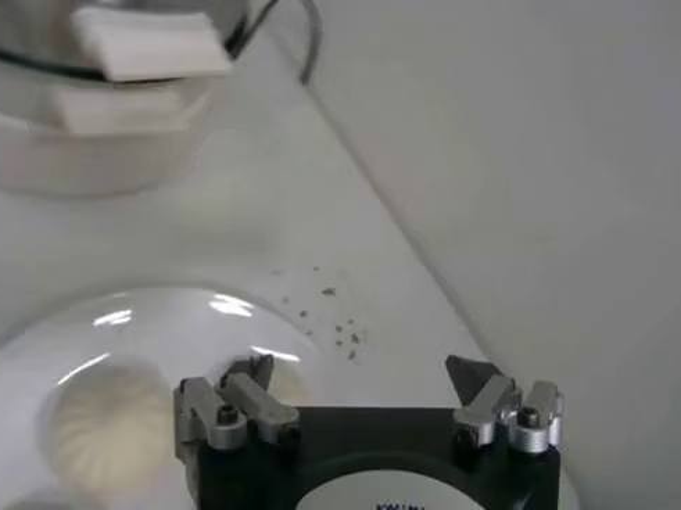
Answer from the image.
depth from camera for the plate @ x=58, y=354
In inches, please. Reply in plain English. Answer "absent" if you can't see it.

Somewhere near 12.6 in.

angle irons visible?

nope

